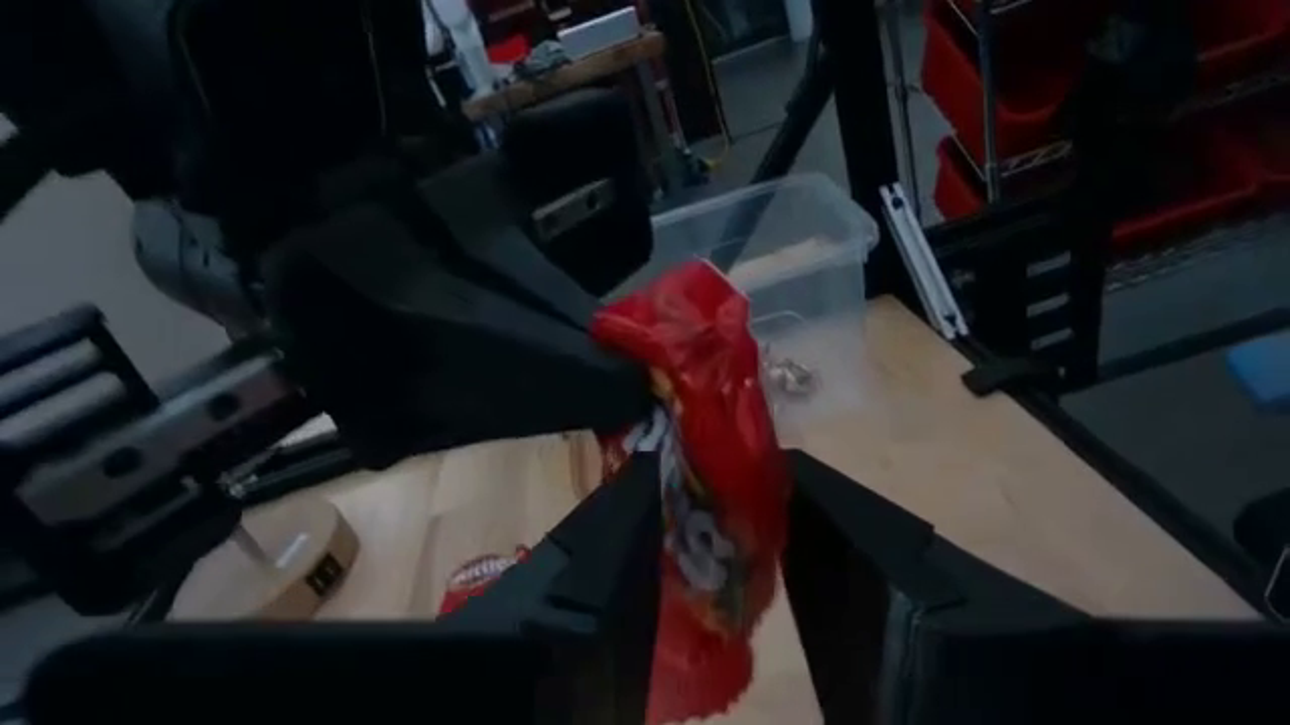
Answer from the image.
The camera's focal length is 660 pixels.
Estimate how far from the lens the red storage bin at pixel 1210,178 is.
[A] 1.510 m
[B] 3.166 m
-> [A] 1.510 m
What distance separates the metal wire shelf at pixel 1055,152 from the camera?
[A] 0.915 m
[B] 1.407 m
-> [B] 1.407 m
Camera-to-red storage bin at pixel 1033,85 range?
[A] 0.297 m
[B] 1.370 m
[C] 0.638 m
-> [B] 1.370 m
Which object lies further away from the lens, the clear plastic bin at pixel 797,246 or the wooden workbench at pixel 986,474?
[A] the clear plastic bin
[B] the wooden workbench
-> [A] the clear plastic bin
